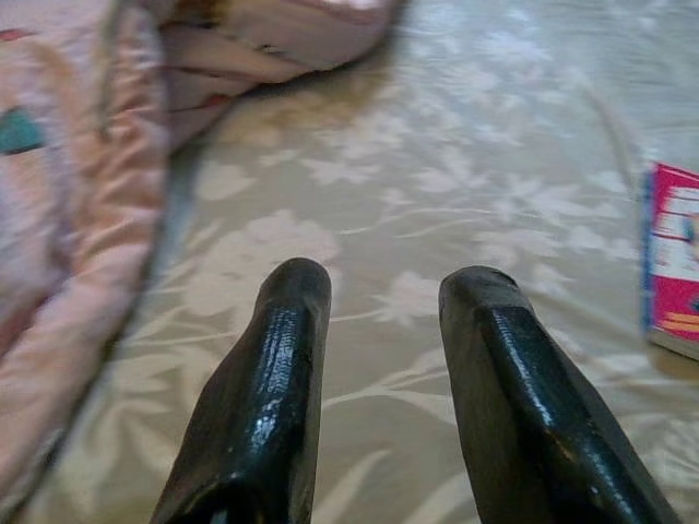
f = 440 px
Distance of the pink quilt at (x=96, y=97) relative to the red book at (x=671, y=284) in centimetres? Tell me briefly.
approx 38.9 centimetres
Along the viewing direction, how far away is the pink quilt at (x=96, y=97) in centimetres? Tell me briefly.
28.3 centimetres or so.
